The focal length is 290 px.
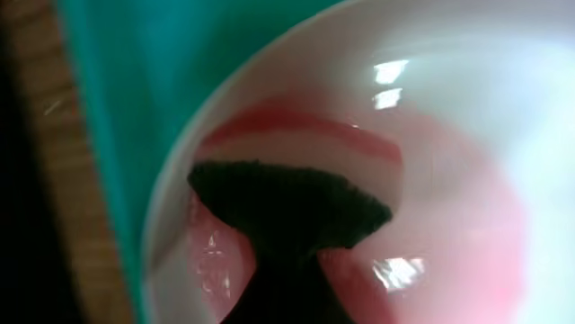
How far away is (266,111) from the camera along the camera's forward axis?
0.087m

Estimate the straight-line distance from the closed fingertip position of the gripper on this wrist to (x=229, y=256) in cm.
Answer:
2.0

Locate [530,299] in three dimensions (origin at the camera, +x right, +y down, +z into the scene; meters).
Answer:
(0.080, 0.045, 0.096)

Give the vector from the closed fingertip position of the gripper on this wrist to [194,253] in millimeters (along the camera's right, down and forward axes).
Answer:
(-33, -2, 8)

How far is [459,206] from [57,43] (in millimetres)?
142

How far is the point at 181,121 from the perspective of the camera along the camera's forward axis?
0.094 meters

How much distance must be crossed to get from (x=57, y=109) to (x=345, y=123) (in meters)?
0.102

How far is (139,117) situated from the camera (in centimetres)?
9.3

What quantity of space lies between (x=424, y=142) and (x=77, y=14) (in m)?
0.106

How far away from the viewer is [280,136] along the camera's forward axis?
0.086 metres

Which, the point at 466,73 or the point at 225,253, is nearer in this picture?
the point at 466,73

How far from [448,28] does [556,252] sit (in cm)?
7.8

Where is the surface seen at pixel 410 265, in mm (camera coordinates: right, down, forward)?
(41, 35, 98)

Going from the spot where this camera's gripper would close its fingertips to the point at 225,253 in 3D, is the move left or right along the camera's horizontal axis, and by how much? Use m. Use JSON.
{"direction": "left", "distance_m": 0.021}

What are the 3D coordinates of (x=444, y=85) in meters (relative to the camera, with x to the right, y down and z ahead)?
(0.043, -0.021, 0.080)

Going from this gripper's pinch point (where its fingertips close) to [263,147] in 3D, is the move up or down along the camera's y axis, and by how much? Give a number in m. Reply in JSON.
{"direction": "up", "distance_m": 0.038}

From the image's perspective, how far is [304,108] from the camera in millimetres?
86

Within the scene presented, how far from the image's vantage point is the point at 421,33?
7.7 centimetres

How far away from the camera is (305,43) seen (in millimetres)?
81

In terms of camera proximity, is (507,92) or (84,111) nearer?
(507,92)

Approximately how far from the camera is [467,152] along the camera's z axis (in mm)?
86

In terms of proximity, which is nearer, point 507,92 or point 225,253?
point 507,92

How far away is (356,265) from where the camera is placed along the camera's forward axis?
3.90 inches

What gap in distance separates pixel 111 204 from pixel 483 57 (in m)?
0.127
